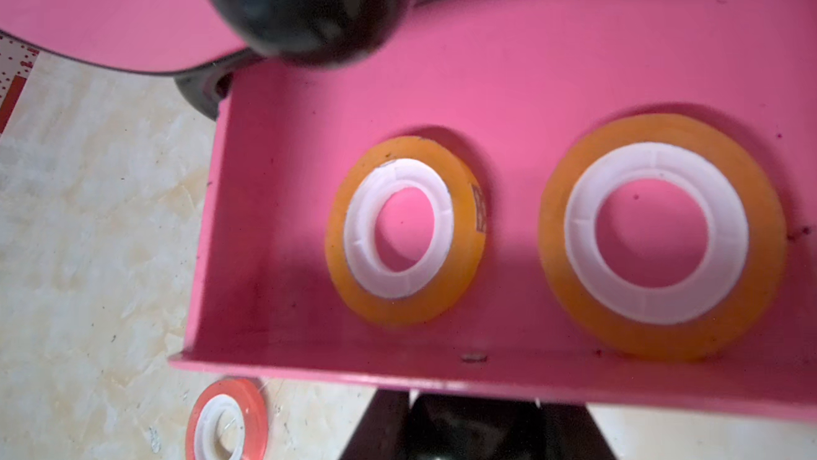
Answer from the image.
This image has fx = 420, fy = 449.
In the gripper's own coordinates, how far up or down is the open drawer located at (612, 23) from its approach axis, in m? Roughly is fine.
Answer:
Move the gripper 0.07 m up.
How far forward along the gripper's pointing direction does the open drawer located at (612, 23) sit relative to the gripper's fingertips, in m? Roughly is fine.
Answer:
Something like 0.06 m.
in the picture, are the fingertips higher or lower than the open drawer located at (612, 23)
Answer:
In the picture, the fingertips appear lower than the open drawer located at (612, 23).
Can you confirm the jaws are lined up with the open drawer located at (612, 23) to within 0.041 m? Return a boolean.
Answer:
false
